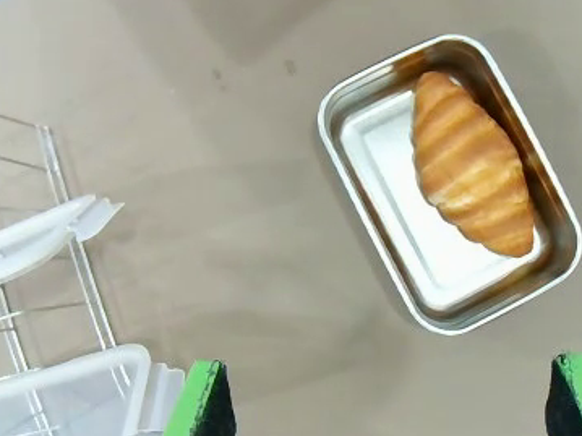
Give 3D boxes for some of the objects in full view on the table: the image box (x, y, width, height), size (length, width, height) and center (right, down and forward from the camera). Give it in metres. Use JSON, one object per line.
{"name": "rectangular metal tray", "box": [318, 36, 264, 300], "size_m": [0.191, 0.131, 0.048], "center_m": [0.110, -0.023, 0.399]}

